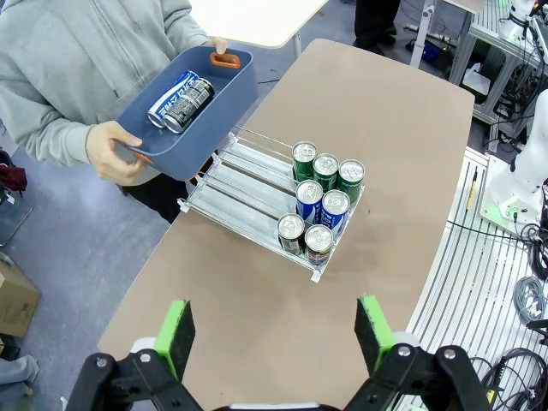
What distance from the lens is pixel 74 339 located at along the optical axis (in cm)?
146.1

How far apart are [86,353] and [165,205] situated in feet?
3.982

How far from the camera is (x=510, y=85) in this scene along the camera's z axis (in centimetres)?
161.5

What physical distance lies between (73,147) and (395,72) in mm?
924

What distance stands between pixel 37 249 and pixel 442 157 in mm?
2456

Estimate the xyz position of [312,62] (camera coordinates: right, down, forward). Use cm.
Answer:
(12.0, -48.1, 93.6)

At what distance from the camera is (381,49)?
220.6 cm

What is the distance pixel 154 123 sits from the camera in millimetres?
579

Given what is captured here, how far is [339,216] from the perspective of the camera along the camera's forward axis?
1.851ft

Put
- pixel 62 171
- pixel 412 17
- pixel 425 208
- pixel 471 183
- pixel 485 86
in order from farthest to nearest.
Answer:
pixel 412 17 > pixel 62 171 > pixel 485 86 > pixel 471 183 > pixel 425 208

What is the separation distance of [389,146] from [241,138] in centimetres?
40.0

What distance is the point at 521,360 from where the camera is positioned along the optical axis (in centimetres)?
58.8

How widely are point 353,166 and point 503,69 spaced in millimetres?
1514

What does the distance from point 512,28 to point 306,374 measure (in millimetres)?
1787

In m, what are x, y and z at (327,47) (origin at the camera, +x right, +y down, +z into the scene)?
(0.180, -0.559, 0.966)

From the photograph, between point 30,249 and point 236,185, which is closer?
point 236,185

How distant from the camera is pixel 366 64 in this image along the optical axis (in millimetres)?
910

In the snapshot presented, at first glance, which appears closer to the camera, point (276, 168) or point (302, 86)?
point (276, 168)

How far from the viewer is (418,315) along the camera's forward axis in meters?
0.706

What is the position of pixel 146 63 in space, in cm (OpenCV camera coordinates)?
(-27.9, -31.2, 57.8)

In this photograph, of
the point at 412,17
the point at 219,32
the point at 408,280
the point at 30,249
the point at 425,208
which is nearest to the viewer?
the point at 408,280

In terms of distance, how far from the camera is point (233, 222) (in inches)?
28.22

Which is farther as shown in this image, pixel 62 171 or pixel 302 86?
pixel 62 171
